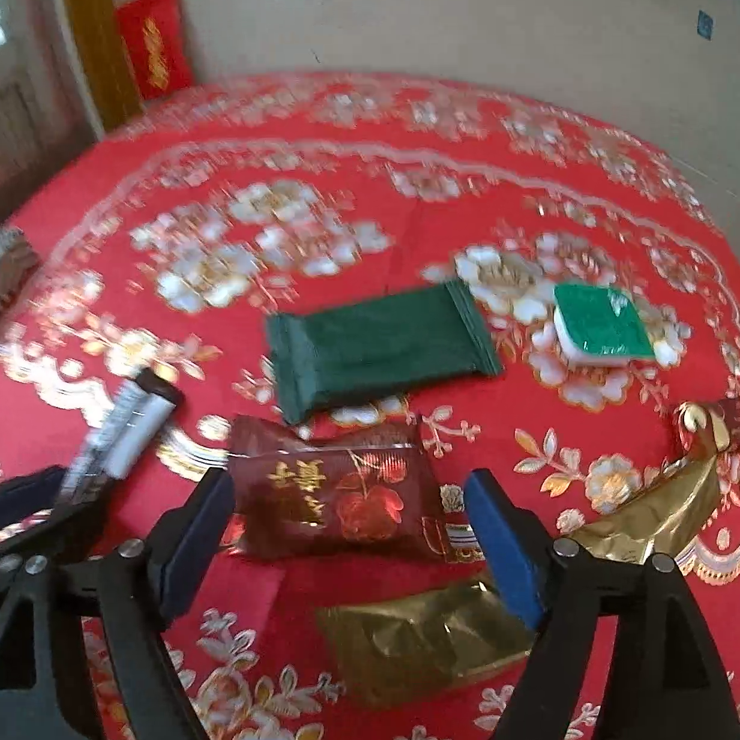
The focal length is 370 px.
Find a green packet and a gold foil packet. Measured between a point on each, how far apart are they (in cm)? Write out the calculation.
Green packet: pixel (377, 348), depth ≈ 14.7 cm
Gold foil packet: pixel (397, 651), depth ≈ 9.5 cm
Gap across the image ≈ 10.1 cm
Depth gap = 14.7 - 9.5 = 5.2 cm
Total distance = sqrt(gap across the image^2 + depth gap^2) = sqrt(10.1^2 + 5.2^2) = 11.4 cm
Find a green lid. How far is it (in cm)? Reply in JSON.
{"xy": [600, 318], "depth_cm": 14.3}
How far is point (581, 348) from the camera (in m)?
0.136
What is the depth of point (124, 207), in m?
0.248
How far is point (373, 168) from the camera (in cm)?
24.5
